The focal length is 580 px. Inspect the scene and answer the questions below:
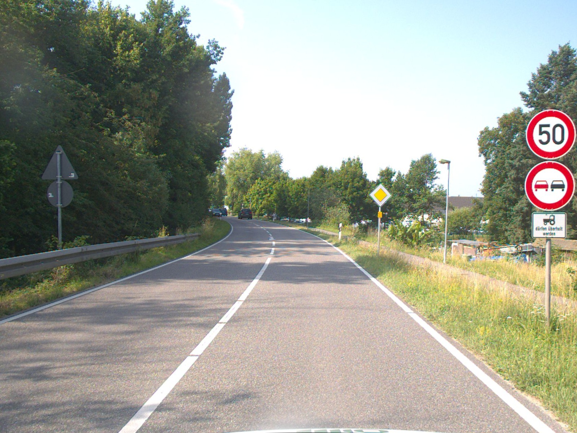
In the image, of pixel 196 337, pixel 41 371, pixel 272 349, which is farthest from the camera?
pixel 196 337

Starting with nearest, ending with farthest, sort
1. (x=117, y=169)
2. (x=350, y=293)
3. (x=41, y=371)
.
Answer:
(x=41, y=371), (x=350, y=293), (x=117, y=169)

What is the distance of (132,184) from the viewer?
30963mm

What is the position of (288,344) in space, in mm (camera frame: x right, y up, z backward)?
(0, -1530, -7340)

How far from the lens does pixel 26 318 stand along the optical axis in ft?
29.2

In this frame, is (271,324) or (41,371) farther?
(271,324)

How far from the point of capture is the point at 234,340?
297 inches

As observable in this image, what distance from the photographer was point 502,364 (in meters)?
6.08

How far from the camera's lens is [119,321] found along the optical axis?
8816 millimetres

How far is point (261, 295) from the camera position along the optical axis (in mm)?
11780

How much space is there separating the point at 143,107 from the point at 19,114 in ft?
55.1

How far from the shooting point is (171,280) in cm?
1447

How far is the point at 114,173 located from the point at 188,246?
714 cm

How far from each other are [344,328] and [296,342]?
1.09m

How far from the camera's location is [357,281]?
14672mm

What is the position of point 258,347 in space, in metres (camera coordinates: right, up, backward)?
(-0.36, -1.52, -7.09)

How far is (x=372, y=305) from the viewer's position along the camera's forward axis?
34.9 feet

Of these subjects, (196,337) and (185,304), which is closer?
(196,337)

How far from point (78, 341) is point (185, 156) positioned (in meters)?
38.1

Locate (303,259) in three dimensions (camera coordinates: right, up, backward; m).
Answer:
(0.55, -1.53, -21.64)

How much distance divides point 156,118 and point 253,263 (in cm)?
2145

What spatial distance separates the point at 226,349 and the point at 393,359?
6.55 ft
